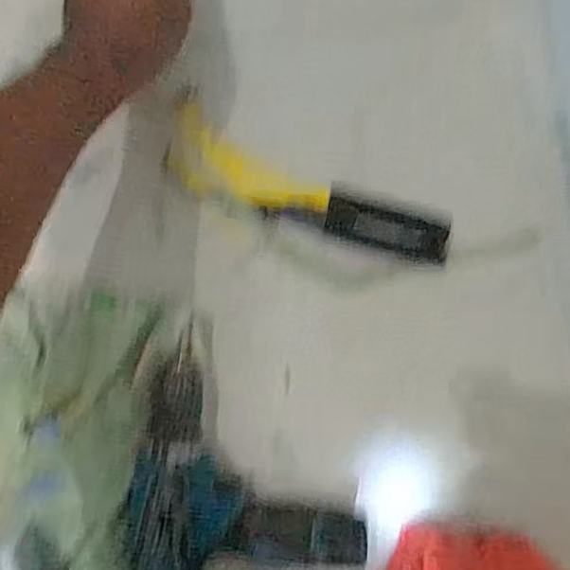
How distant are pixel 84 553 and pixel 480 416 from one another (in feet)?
1.178

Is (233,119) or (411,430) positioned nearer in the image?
(233,119)

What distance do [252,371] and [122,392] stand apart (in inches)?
4.25

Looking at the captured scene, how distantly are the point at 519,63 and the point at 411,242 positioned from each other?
19.5 centimetres

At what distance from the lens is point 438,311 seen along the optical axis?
1.726 feet

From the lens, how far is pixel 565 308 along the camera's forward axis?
542mm

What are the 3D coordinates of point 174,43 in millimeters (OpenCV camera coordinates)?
(-75, -165, 405)

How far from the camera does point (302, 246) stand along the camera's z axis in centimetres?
49.5

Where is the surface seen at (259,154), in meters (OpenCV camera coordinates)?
(-0.020, -0.106, 0.481)

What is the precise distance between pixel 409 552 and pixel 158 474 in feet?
0.750

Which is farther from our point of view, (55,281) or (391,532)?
(391,532)

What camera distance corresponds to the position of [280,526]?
48.2 cm

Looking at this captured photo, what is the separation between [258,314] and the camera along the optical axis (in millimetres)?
499

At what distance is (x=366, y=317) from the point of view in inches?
20.48

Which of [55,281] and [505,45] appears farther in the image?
[505,45]

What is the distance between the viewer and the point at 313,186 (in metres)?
0.486

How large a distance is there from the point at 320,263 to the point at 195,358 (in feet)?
0.428

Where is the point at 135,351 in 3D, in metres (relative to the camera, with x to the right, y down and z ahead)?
(-0.118, 0.053, 0.468)

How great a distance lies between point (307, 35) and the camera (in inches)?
19.79

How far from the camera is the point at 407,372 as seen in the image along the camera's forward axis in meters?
0.531

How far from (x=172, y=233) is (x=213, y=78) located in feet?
0.424
